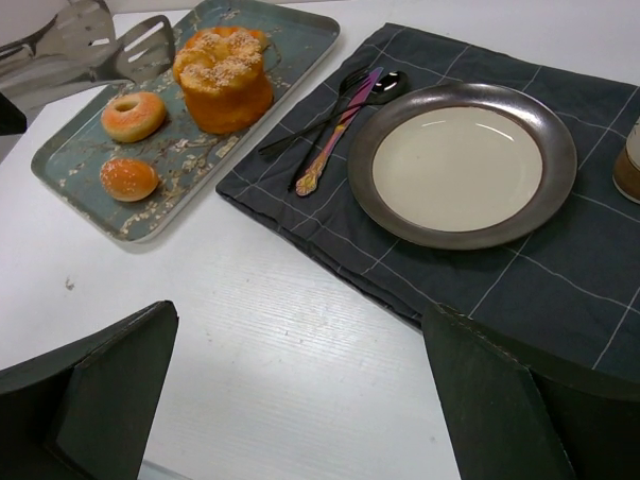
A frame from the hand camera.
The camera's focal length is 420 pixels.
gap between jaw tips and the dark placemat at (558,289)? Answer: 30.8 centimeters
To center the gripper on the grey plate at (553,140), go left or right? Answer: right
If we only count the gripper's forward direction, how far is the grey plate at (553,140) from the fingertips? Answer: 27.2 centimeters
